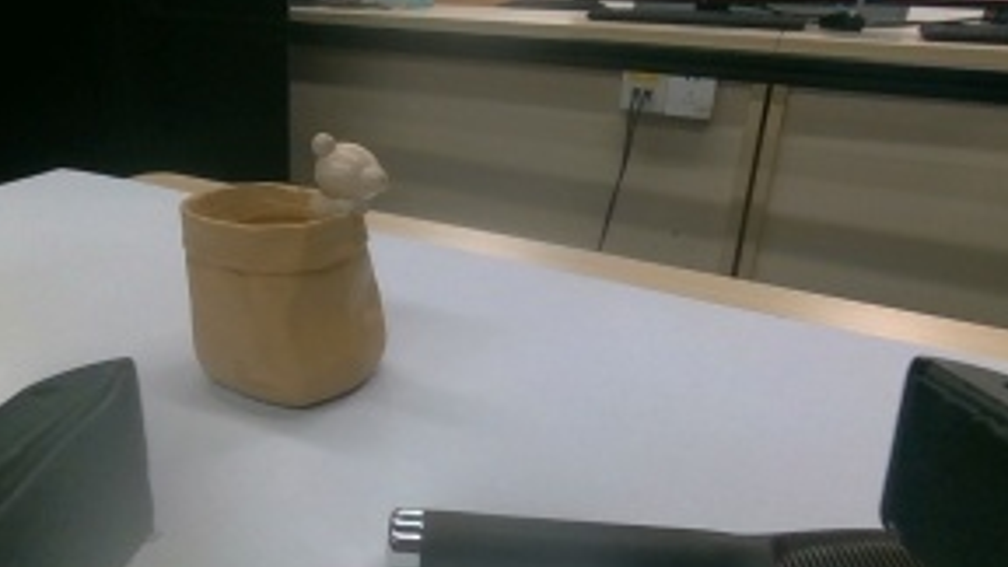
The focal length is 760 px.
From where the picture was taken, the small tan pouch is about 11.7 inches away.
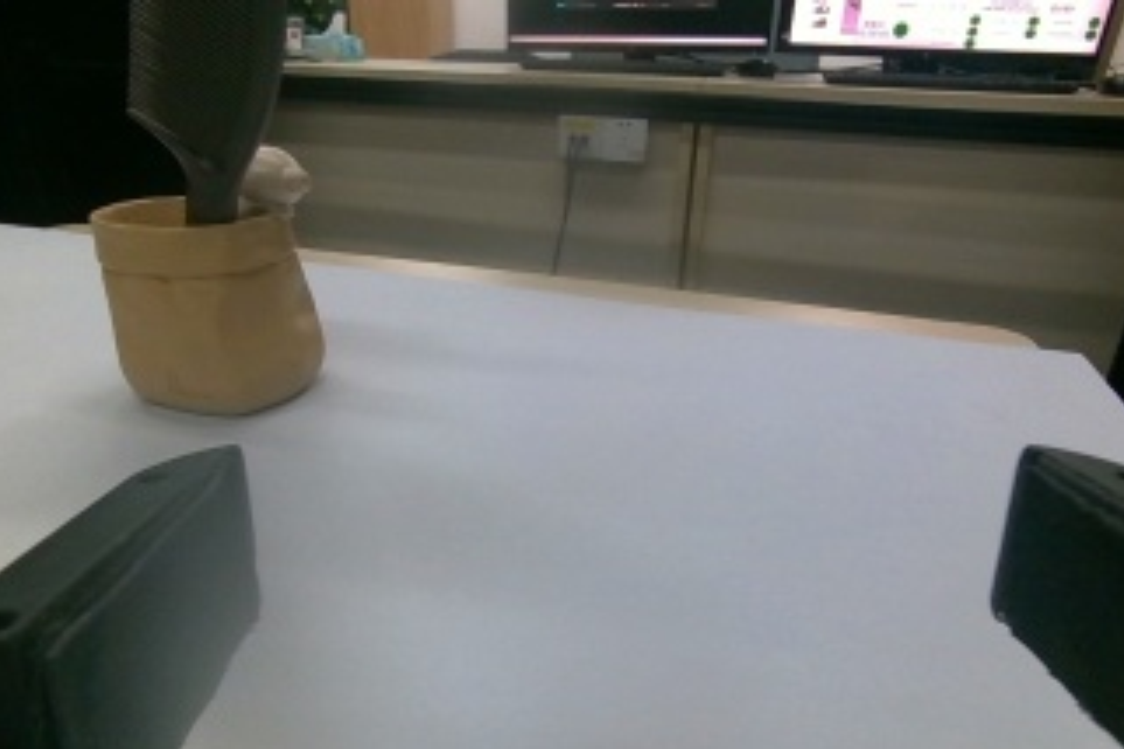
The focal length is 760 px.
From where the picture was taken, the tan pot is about 11.8 inches away.
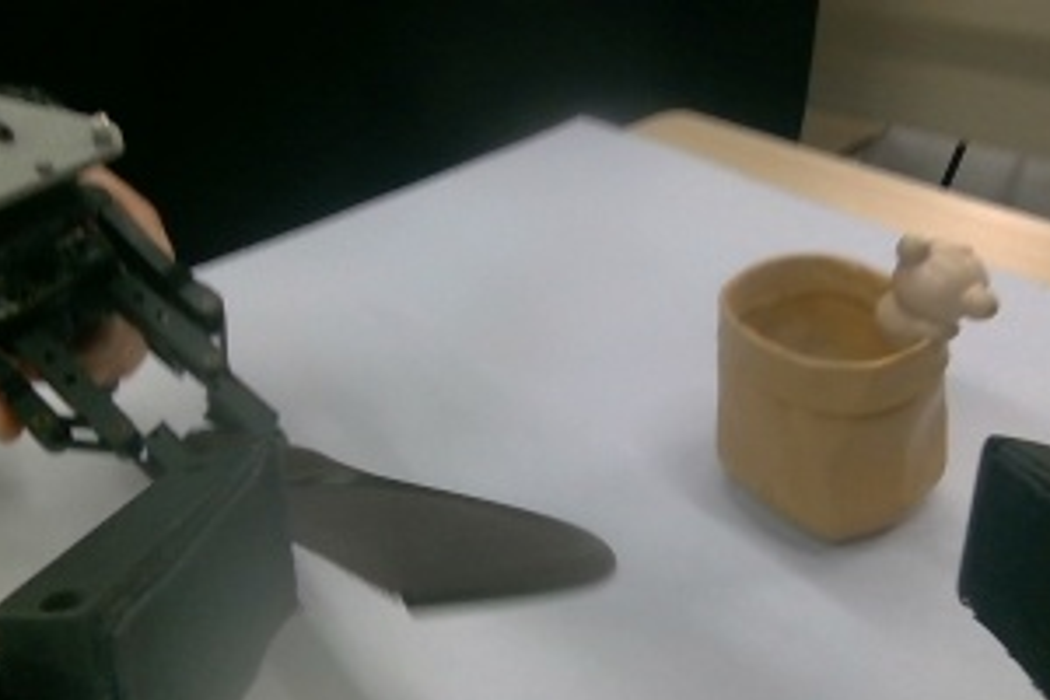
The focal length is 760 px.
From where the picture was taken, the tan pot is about 9.7 inches away.
